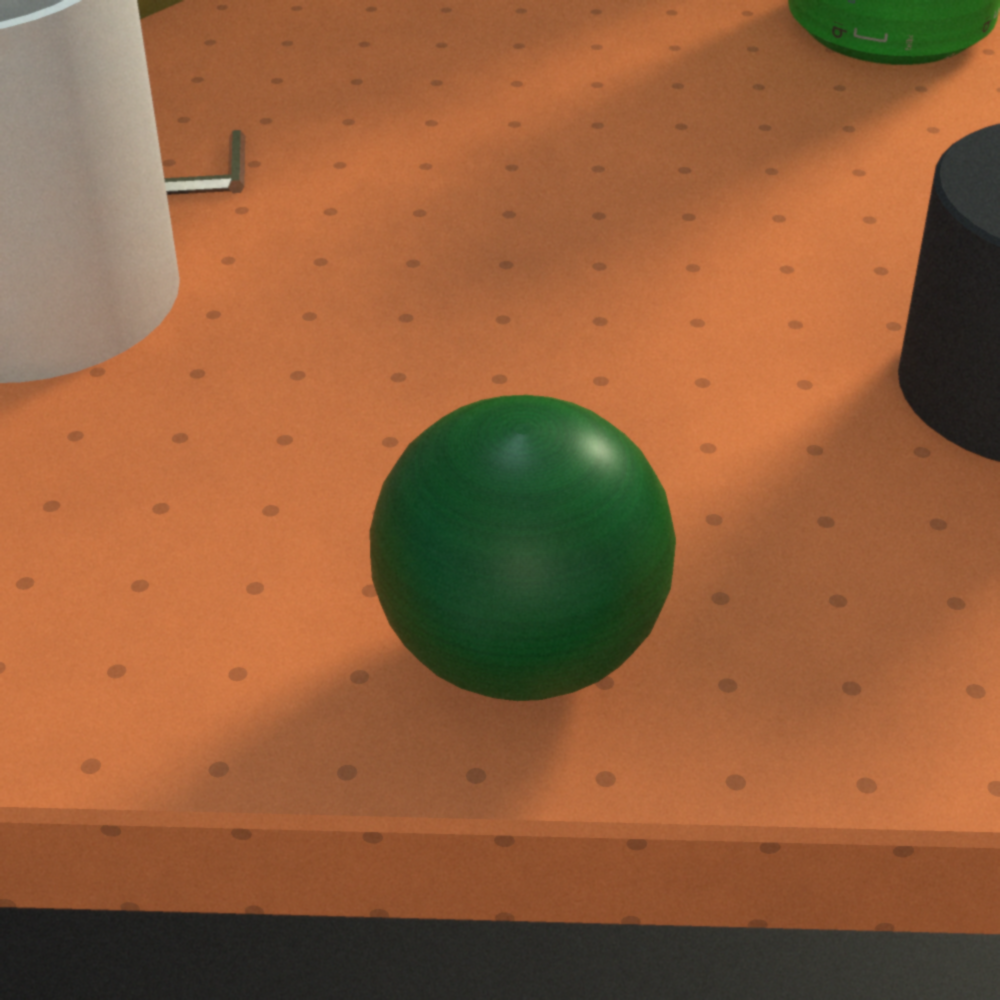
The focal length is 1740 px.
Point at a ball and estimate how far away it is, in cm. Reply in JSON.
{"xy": [522, 547], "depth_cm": 29.5}
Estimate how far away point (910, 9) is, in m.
0.503
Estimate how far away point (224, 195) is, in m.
0.469
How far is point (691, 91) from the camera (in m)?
0.510
